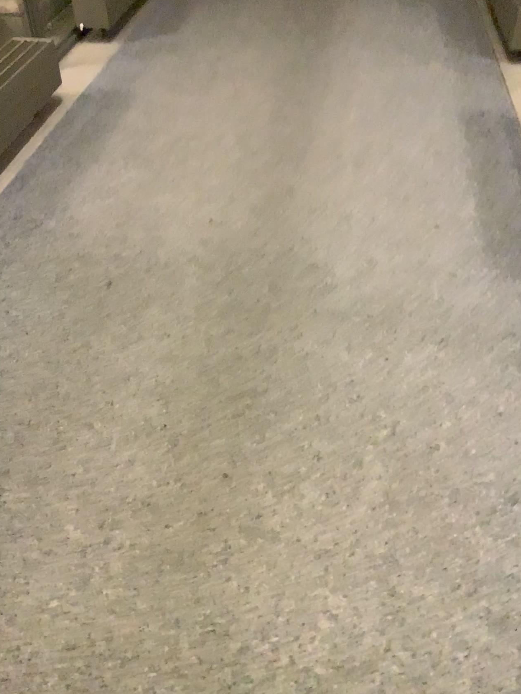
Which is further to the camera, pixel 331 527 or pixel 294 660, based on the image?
pixel 331 527

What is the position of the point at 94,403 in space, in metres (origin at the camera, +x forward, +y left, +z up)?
(1.80, 0.46, -0.16)

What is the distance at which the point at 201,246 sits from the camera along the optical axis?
7.72ft

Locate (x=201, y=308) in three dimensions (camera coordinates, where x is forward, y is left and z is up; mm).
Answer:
(2102, 189, 124)

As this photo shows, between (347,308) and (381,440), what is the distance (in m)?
0.54

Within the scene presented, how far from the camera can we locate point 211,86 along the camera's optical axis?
341 centimetres

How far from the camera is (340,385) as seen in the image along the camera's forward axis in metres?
1.87

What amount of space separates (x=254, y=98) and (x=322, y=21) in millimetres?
1327

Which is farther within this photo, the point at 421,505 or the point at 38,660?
the point at 421,505

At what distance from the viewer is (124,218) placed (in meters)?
2.47

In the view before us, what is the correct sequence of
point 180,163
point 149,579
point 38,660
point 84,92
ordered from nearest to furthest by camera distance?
point 38,660
point 149,579
point 180,163
point 84,92

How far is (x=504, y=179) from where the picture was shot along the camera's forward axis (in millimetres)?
2735

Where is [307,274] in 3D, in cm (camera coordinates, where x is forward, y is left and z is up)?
(224, -16, 25)

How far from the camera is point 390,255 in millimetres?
2324

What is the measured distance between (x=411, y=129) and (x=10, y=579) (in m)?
2.57

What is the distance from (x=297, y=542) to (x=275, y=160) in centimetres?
182

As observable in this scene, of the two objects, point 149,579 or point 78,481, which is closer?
point 149,579

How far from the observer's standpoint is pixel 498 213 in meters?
2.54

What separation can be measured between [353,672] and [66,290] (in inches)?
57.0

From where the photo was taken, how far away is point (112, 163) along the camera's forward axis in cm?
278

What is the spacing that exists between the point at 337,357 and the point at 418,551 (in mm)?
639

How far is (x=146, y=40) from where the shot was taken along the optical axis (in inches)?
154

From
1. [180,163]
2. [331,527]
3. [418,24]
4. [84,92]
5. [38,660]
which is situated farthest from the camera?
[418,24]
